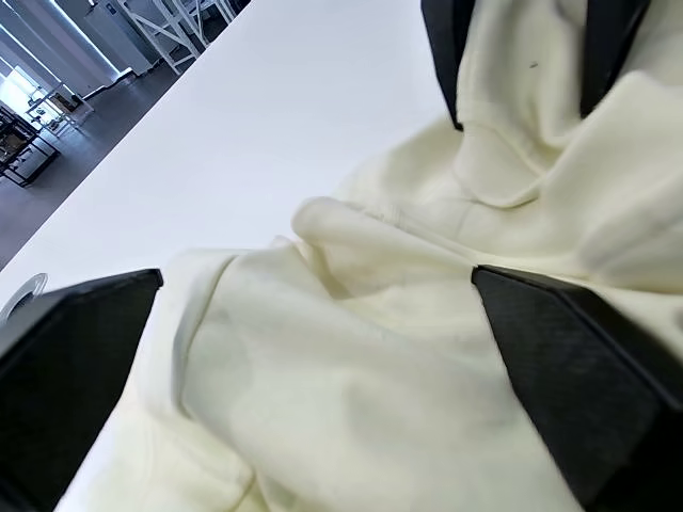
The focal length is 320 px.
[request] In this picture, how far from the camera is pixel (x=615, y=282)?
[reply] 0.076 m
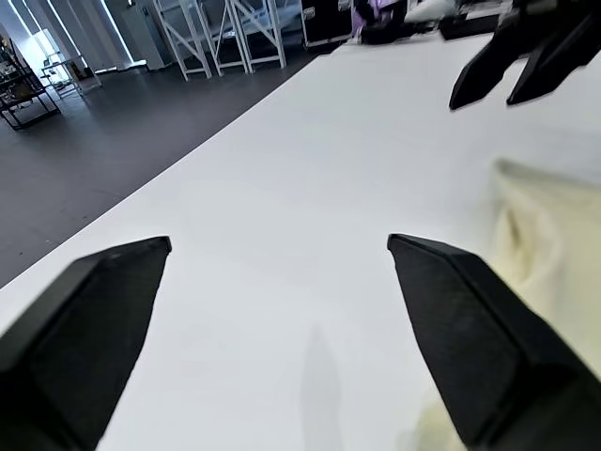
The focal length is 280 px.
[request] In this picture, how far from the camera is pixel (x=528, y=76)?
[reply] 0.224 m
